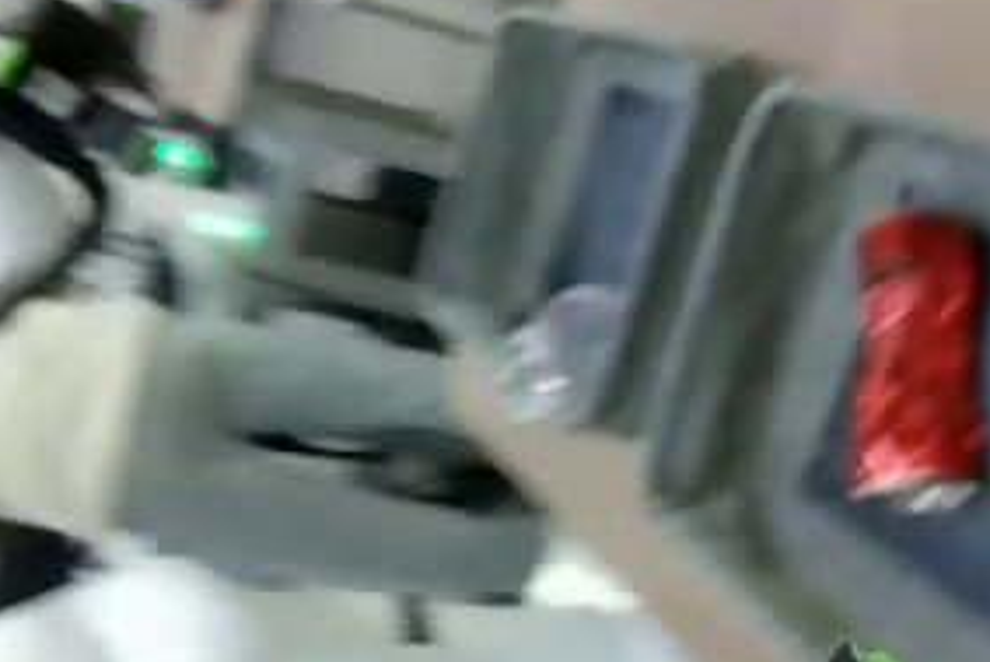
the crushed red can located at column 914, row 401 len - 5.1in
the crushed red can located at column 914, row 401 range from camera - 20.3in
